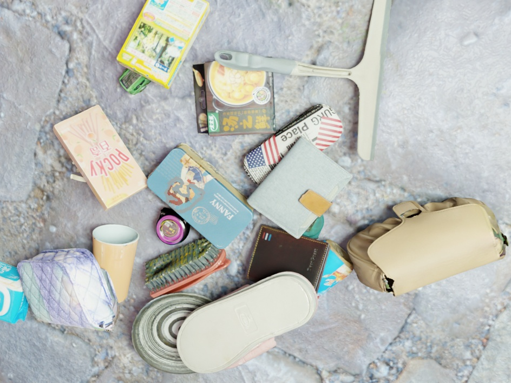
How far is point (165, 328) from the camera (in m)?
0.862
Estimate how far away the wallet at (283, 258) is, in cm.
78.5
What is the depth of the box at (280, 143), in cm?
76.8
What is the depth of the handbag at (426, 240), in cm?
70.9
